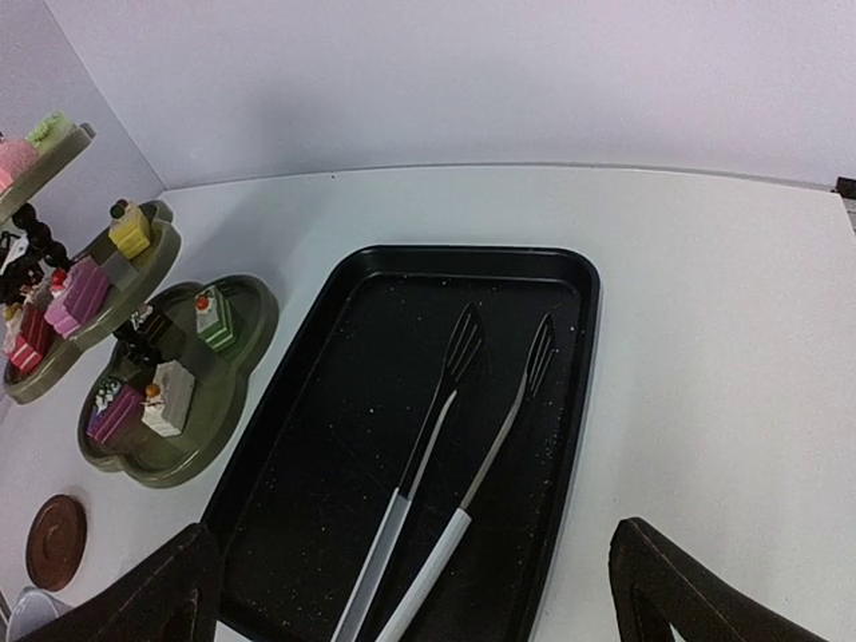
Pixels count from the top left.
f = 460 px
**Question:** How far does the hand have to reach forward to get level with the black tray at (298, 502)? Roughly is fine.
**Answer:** 161 mm

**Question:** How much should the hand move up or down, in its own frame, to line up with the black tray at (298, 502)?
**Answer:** Down by 168 mm

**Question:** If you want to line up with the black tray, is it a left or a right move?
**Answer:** Left

